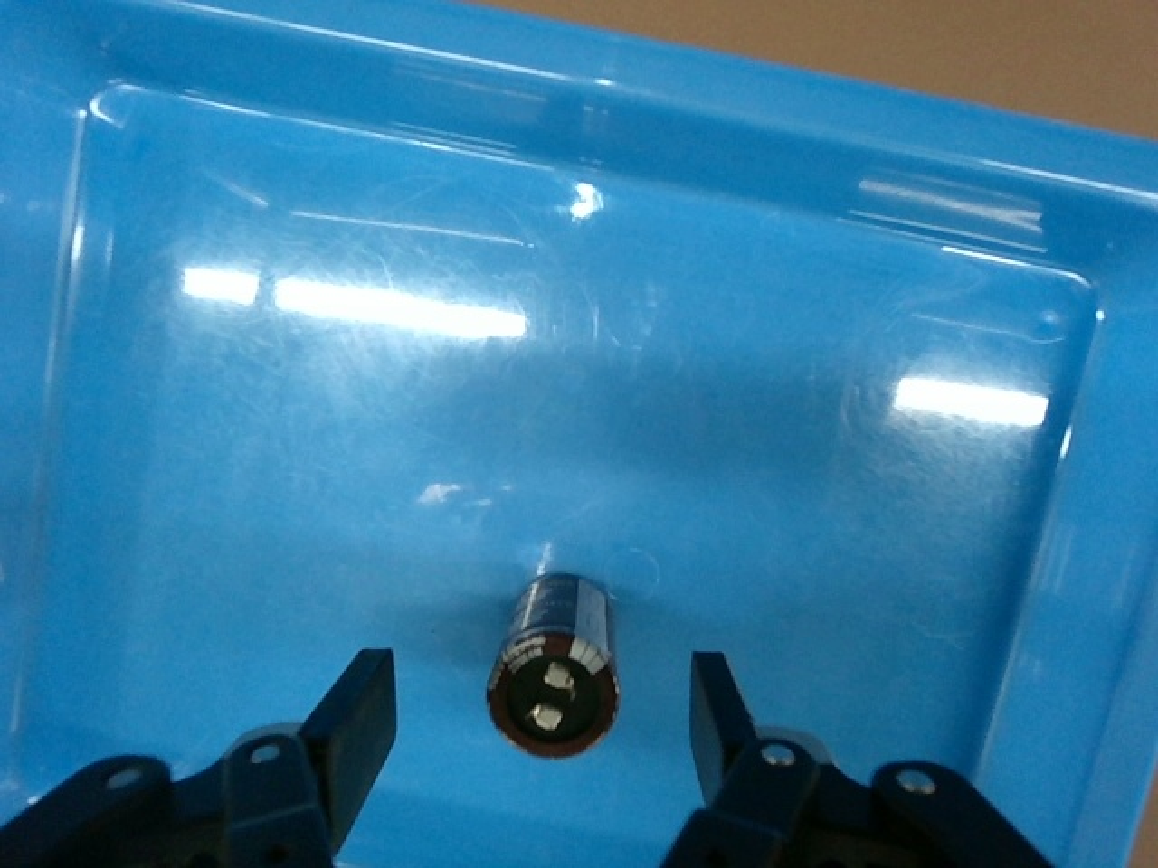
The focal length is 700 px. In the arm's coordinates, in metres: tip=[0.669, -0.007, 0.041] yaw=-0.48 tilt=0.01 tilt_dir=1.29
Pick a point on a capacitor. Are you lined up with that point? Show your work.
Capacitor: pixel (552, 688)
Going straight down, the gripper lands at: (540, 706)
Error right in the picture ≈ 0.003 m
Error up in the picture ≈ 0.007 m
Picture right, in the arm's axes = (cos(yaw), sin(yaw)) = (cos(-0.48), sin(-0.48)) = (0.887, -0.462)
Picture up, in the arm's axes = (-sin(yaw), cos(yaw)) = (0.462, 0.887)
Move = error right · picture right + error up · picture up = 0.003 · (0.887, -0.462) + 0.007 · (0.462, 0.887) = (0.006, 0.005) m
New position = tip + move = (0.669, -0.007) + (0.006, 0.005) = (0.675, -0.002) m
Distance to move = √(0.006² + 0.005²) = 0.008 m
Lined up (within 0.02 m)? 0.008 < 0.02, so yes
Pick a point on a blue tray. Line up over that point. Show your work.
Blue tray: pixel (408, 306)
Going straight down, the gripper lands at: (540, 706)
Error right in the picture ≈ -0.037 m
Error up in the picture ≈ 0.098 m
Picture right, in the arm's axes = (cos(yaw), sin(yaw)) = (cos(-0.48), sin(-0.48)) = (0.887, -0.462)
Picture up, in the arm's axes = (-sin(yaw), cos(yaw)) = (0.462, 0.887)
Move = error right · picture right + error up · picture up = -0.037 · (0.887, -0.462) + 0.098 · (0.462, 0.887) = (0.012, 0.104) m
New position = tip + move = (0.669, -0.007) + (0.012, 0.104) = (0.681, 0.097) m
Distance to move = √(0.012² + 0.104²) = 0.105 m
Lined up already (within 0.02 m)? 0.105 ≥ 0.02, so no
